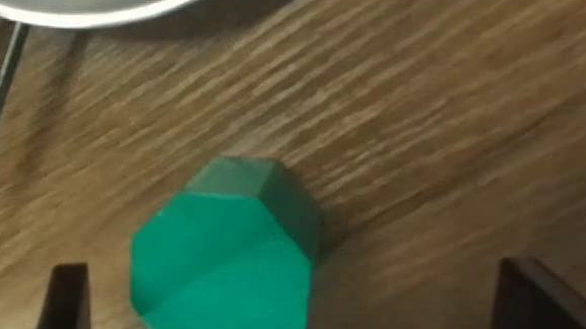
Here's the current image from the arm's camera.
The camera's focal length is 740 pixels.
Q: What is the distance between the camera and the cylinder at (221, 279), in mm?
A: 157 millimetres
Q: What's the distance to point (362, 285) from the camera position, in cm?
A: 20.0 centimetres
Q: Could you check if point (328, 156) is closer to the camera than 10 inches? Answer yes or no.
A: Yes
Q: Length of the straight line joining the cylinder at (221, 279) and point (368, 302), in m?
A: 0.057 metres
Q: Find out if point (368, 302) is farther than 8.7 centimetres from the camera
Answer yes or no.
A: Yes
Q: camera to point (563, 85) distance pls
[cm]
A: 18.6 centimetres
